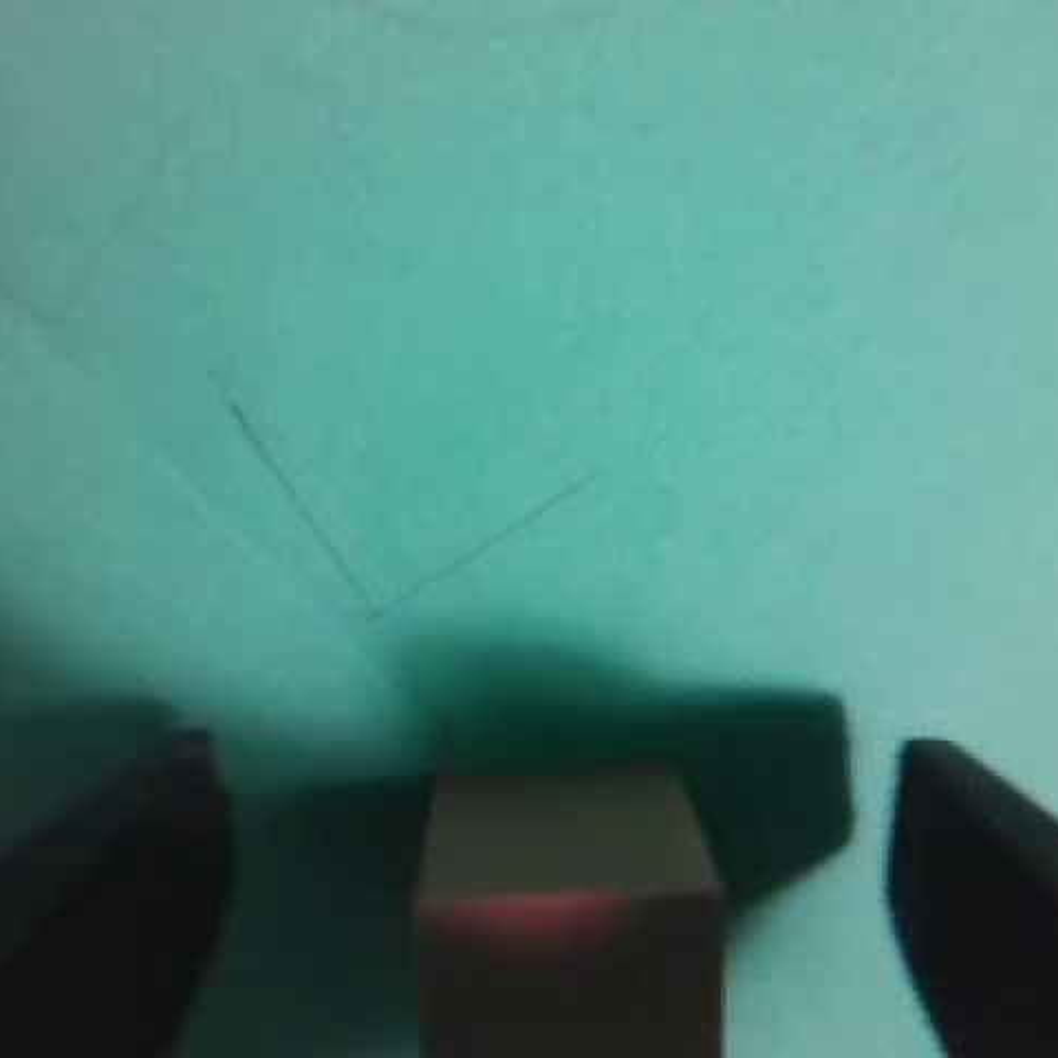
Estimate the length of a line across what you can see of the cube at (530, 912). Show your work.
Real span ≈ 3.0 cm
Endpoints: (413, 912), (726, 912)
Apparent span = 726 - 413 = 313 px
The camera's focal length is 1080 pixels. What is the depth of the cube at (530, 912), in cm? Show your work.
Distance from the camera = focal length × real span / apparent span = 1080 × 3.0 / 313 = 10.4 cm
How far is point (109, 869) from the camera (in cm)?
8.8
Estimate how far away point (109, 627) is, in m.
0.13
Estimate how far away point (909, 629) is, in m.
0.13
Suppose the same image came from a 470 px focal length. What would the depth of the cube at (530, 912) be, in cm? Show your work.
Distance from the camera = focal length × real span / apparent span = 470 × 3.0 / 313 = 4.5 cm
